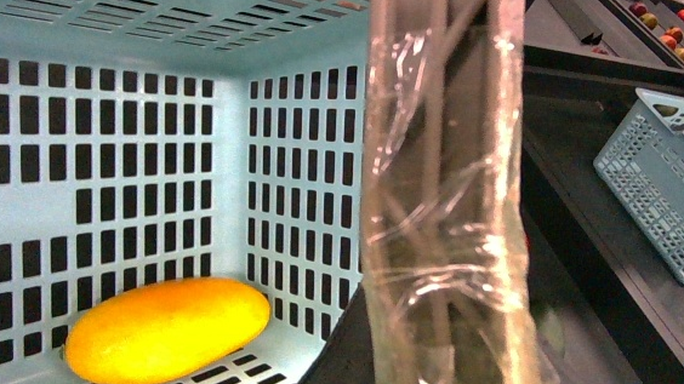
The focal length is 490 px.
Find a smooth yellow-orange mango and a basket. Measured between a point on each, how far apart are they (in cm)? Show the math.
Smooth yellow-orange mango: pixel (160, 331), depth ~ 29.8 cm
Basket: pixel (176, 7), depth ~ 23.3 cm
Offset across the image ~ 18.4 cm
Depth offset = 29.8 - 23.3 = 6.5 cm
Total distance = sqrt(offset across the image**2 + depth offset**2) = sqrt(18.4**2 + 6.5**2) = 19.5 cm
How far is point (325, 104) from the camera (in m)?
0.312
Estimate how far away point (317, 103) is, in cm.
31.7
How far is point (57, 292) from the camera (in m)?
0.299
